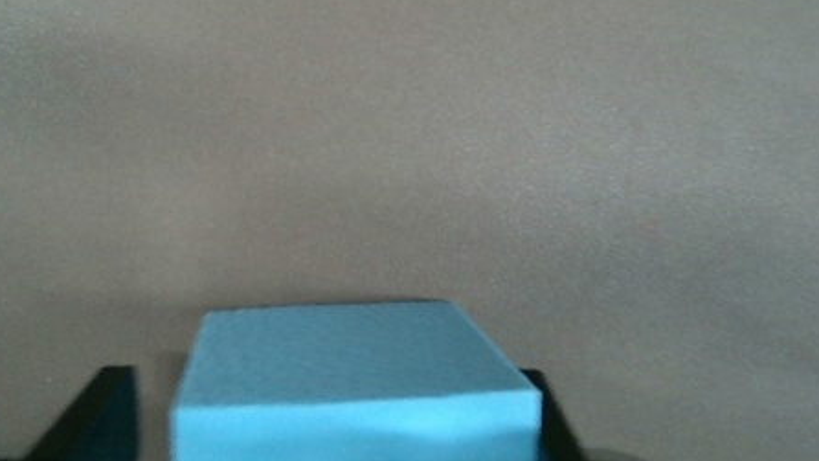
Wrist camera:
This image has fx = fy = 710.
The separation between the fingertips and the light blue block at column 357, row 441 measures 58 mm.
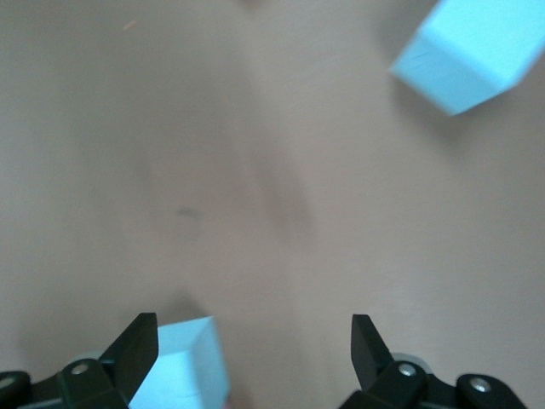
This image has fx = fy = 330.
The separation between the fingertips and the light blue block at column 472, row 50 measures 194 mm.
